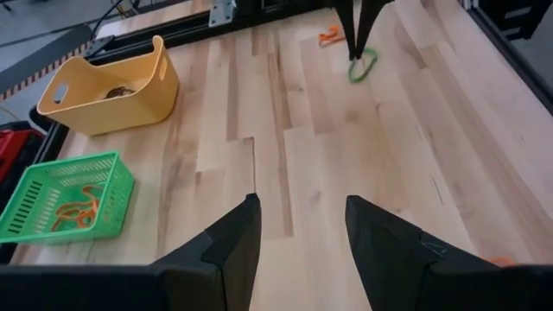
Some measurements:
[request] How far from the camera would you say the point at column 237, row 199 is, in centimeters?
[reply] 36.0
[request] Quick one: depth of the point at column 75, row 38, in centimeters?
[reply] 262.3
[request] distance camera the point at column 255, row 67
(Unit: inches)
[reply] 19.4
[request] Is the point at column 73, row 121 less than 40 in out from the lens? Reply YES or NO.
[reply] YES
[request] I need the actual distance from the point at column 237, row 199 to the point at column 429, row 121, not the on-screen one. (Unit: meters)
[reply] 0.265
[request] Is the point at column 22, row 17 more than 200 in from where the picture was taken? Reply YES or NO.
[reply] NO
